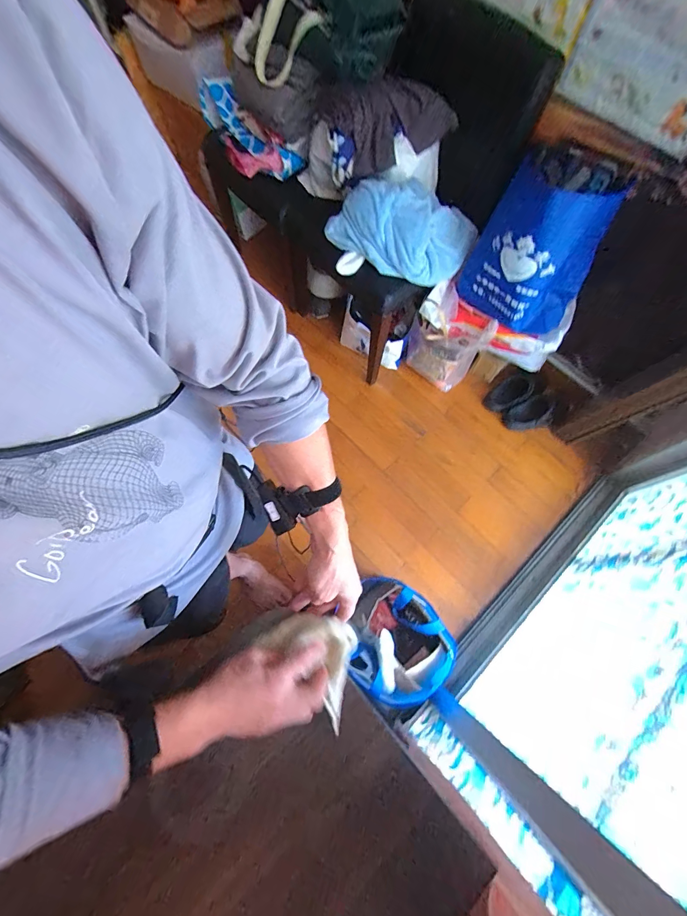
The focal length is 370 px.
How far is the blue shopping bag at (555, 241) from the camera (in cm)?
102.5
